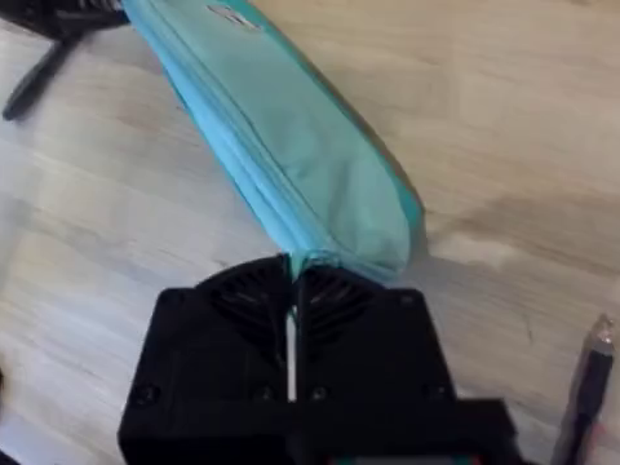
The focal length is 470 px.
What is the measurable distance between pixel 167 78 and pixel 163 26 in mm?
109

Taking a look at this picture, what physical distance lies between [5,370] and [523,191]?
442mm

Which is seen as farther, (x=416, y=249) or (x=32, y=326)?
(x=32, y=326)

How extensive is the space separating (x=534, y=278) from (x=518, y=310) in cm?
2.1

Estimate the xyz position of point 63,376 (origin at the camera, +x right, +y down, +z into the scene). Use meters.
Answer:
(-0.207, 0.122, 0.390)

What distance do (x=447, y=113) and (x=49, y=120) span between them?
320 millimetres

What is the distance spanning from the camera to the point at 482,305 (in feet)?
0.944

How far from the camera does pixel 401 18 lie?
298 mm

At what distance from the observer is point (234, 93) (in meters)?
0.246

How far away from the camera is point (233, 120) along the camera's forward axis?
238 mm

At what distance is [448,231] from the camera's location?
0.293 metres

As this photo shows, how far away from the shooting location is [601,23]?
0.872 feet

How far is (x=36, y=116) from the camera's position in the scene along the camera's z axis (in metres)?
0.393

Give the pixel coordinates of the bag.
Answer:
[282,142]

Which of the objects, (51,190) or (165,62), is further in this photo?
(51,190)

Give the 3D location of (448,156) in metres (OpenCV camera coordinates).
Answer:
(0.084, -0.046, 0.292)

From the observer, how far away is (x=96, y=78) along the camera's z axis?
1.222 feet

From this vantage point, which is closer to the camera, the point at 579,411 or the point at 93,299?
the point at 579,411
